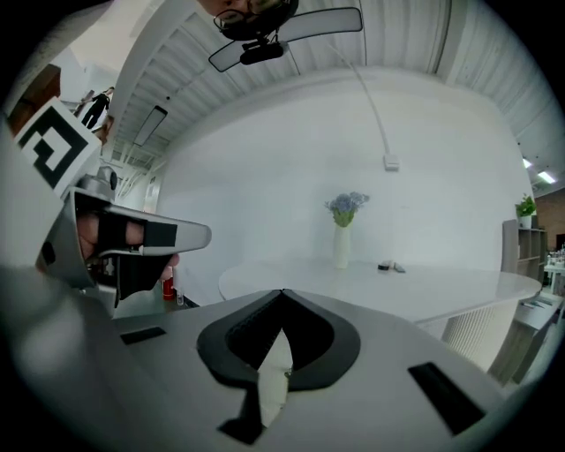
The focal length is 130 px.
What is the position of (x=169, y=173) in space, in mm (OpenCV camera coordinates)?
(-1826, -827, 1699)

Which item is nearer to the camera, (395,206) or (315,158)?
(395,206)

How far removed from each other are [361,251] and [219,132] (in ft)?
5.914

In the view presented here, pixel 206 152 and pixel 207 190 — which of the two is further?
pixel 206 152

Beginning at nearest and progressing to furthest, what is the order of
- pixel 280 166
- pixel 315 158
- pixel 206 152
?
pixel 315 158
pixel 280 166
pixel 206 152

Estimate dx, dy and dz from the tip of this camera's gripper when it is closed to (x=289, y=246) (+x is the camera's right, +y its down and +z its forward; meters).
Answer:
(0.045, 0.084, 0.706)

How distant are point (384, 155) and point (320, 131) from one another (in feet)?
1.553

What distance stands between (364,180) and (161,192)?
269.0 centimetres

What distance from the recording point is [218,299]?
98.4cm

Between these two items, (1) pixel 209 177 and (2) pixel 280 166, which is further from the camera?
(1) pixel 209 177

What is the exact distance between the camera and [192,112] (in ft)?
4.764

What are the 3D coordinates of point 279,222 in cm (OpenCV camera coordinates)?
(-2.3, -1.1, 85.7)

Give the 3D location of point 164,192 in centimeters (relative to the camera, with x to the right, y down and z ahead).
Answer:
(-187.2, -51.6, 167.5)

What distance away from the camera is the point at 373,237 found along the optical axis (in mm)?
638

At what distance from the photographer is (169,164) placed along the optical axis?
70.73 inches

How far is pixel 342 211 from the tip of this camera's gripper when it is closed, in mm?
474

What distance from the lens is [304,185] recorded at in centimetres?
82.5

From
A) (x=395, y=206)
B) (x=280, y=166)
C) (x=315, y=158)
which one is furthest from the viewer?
(x=280, y=166)

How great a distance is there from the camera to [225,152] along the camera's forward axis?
1.179m

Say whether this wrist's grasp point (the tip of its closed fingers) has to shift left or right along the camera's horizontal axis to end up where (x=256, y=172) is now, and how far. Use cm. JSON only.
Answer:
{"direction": "left", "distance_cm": 19.8}

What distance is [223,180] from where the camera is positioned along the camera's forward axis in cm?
111.9

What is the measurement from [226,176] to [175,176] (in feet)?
3.945

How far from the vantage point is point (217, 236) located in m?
1.060

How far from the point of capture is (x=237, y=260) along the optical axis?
0.950 meters

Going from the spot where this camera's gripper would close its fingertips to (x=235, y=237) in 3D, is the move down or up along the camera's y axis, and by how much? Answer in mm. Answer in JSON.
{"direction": "down", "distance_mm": 49}

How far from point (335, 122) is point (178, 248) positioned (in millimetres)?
1139

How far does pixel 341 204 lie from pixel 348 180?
1.067 feet
